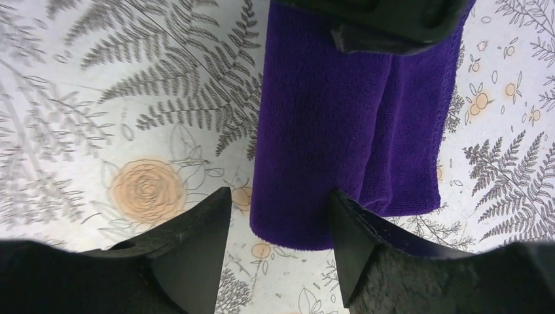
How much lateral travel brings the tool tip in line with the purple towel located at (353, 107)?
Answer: 3.5 centimeters to the right
